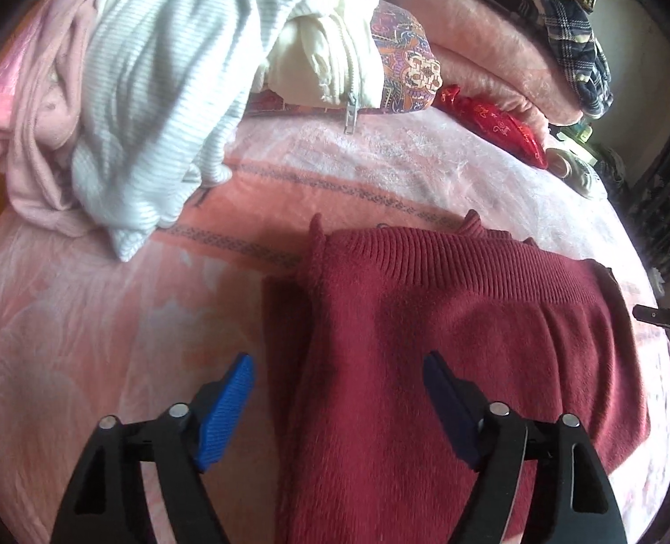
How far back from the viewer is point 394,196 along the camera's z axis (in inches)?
11.47

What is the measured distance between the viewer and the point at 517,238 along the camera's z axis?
0.304 meters

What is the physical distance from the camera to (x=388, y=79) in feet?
0.917

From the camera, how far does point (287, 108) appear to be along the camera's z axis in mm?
318

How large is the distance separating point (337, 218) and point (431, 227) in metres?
0.102

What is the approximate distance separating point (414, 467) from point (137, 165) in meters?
0.286

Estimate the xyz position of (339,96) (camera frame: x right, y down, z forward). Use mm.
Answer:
(5, -185, 245)

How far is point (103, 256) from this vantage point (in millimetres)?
203

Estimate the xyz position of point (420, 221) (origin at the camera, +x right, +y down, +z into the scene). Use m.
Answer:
(0.091, -0.054, 0.277)

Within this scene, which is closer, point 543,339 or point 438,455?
point 438,455

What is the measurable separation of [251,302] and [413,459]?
161 millimetres

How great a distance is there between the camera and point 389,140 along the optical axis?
0.368 meters

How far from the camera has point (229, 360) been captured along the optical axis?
0.177 metres

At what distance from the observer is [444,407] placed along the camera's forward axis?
0.286 ft

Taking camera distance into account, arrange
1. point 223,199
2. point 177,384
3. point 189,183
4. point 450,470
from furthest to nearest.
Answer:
point 223,199 → point 189,183 → point 177,384 → point 450,470

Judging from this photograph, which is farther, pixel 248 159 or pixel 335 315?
pixel 248 159

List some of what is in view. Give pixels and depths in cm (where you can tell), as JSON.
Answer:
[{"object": "pink bed blanket", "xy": [116, 335], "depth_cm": 17.0}, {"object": "dark red knitted sweater", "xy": [449, 335], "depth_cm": 18.5}, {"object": "pink garment", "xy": [36, 112]}]

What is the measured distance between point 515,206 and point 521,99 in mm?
400
